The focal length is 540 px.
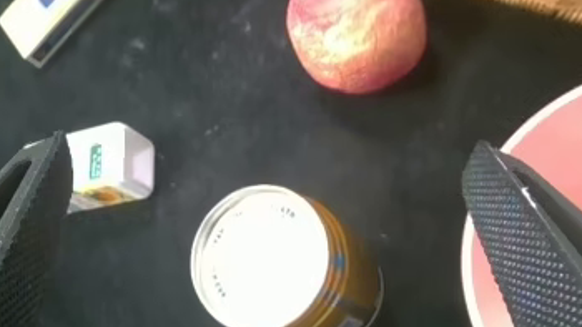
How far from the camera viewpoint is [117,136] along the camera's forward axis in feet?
1.072

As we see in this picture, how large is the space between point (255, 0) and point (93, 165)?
15.6 cm

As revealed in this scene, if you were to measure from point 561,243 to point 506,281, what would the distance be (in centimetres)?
2.0

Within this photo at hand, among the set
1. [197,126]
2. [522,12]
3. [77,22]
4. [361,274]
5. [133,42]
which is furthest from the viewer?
[77,22]

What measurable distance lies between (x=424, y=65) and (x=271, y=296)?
17.1 cm

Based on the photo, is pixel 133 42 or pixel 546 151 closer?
pixel 546 151

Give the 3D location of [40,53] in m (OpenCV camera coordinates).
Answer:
(-0.205, -0.090, 0.424)

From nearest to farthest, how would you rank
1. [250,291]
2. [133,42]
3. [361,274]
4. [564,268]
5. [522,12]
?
[564,268], [250,291], [361,274], [522,12], [133,42]

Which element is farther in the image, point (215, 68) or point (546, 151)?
point (215, 68)

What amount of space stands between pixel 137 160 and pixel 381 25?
0.555ft

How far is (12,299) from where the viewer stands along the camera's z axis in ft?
0.282

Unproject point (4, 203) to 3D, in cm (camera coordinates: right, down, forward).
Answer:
(-5.4, 0.7, 9.6)

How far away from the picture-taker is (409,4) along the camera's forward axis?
0.904ft

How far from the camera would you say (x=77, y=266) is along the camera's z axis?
351 millimetres

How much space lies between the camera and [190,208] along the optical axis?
33.7 centimetres

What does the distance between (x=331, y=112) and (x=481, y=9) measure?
98 mm

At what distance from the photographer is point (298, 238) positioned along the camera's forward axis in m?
0.211

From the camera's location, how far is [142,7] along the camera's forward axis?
412 millimetres

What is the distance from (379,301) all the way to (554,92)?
5.33 inches

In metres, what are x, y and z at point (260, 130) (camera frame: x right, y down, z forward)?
(-0.020, -0.020, 0.338)

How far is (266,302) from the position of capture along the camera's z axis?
206 millimetres

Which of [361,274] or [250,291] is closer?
[250,291]

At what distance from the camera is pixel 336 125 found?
32.1cm
